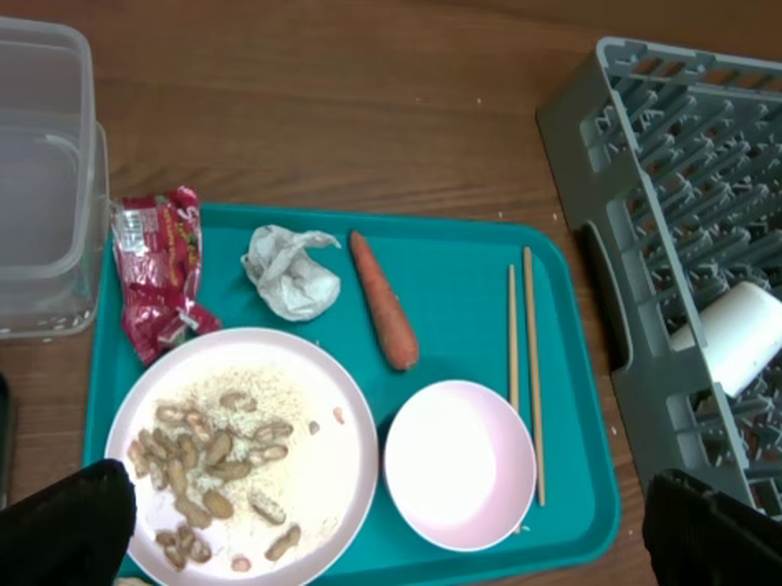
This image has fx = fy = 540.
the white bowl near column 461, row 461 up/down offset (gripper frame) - down: 234mm
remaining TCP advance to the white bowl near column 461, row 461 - 259mm
